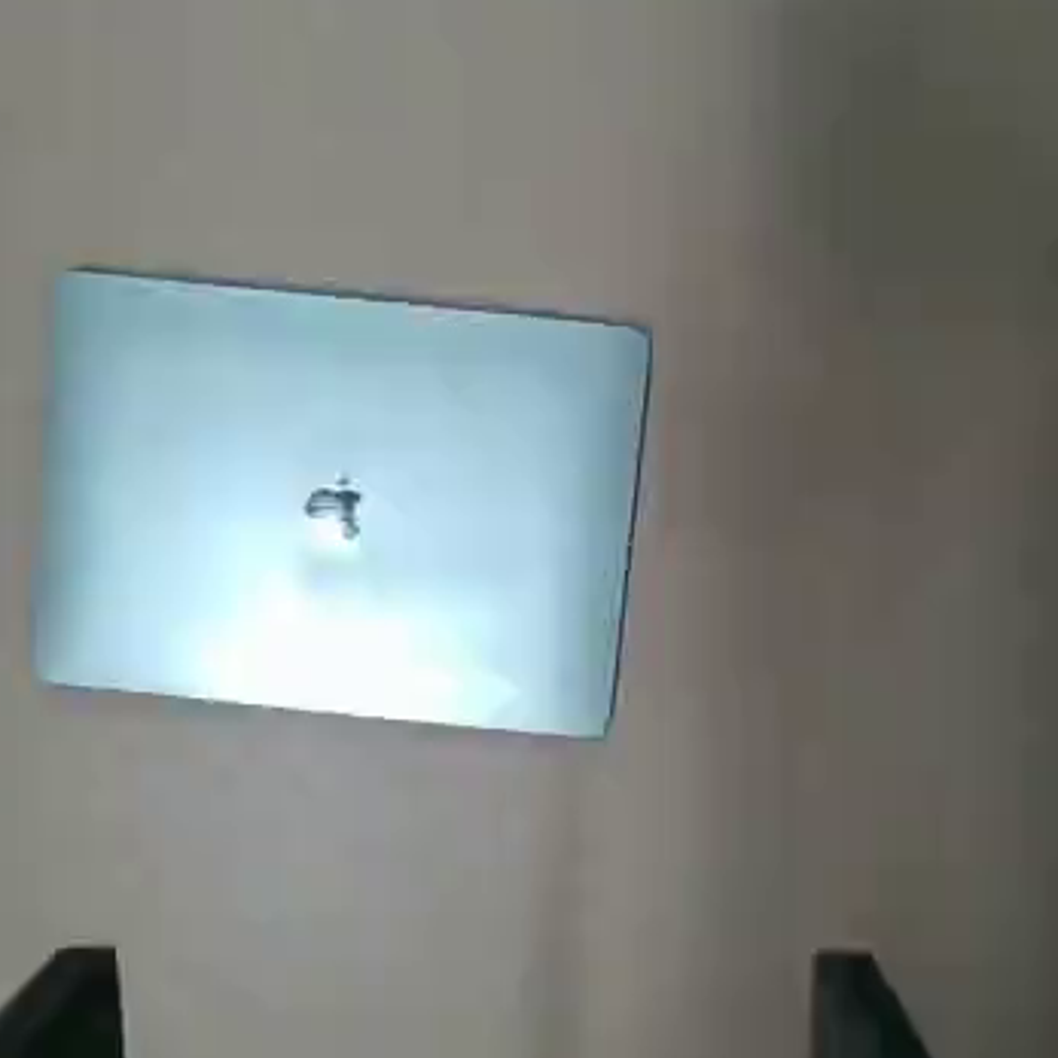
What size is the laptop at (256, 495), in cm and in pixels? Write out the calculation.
True size: about 30.3 cm
Edge pixels: (47, 474), (629, 535)
Size in pixels = sqrt((629 - 47)^2 + (535 - 474)^2) = 585 px
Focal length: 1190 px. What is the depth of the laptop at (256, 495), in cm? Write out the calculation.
Distance from the camera = focal length * true size / size in pixels = 1190 * 30.3 / 585 = 61.6 cm
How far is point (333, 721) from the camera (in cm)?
62.7
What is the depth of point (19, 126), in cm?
59.8
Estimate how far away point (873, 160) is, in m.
0.597
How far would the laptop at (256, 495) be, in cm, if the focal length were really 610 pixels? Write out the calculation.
Distance from the camera = focal length * true size / size in pixels = 610 * 30.3 / 585 = 31.6 cm
